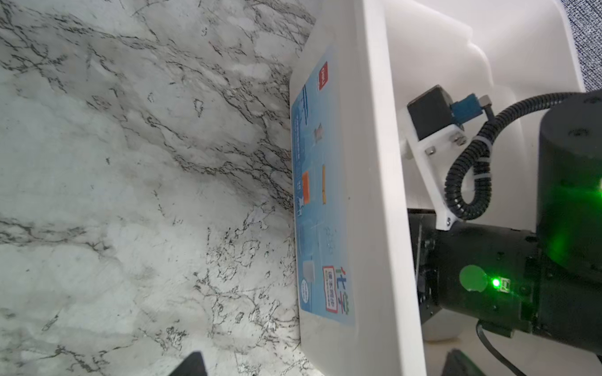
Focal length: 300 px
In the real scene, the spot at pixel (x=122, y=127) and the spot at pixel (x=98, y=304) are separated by 12.8 cm, point to point.
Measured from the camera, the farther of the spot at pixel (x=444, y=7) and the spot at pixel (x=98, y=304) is the spot at pixel (x=444, y=7).
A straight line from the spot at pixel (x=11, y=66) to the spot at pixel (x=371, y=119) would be 26.6 cm long.
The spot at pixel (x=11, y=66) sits 23.7 cm from the camera.
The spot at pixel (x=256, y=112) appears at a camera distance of 30.7 cm.
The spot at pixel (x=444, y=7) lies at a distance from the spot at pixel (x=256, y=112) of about 19.7 cm.
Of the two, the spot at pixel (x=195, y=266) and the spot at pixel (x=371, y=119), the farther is the spot at pixel (x=195, y=266).
